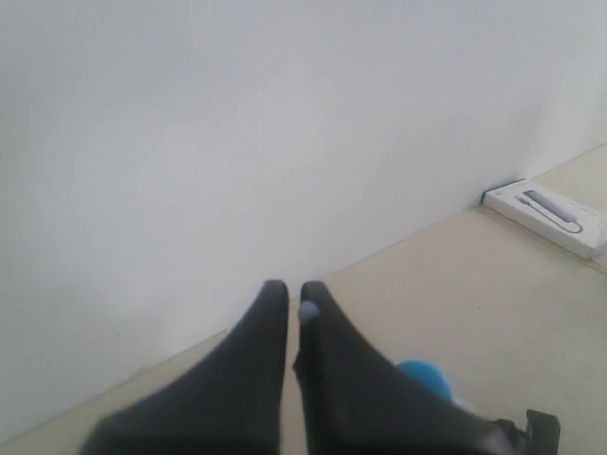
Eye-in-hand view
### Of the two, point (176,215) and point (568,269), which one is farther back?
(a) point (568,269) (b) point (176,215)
a

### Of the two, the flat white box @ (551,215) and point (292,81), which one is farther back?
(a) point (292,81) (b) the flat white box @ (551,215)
b

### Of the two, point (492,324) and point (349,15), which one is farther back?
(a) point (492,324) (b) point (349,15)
a

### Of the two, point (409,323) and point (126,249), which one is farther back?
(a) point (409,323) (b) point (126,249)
a

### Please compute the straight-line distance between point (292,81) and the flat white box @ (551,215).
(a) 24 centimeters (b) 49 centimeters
b

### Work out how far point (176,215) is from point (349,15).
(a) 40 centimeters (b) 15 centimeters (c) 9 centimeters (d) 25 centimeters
d

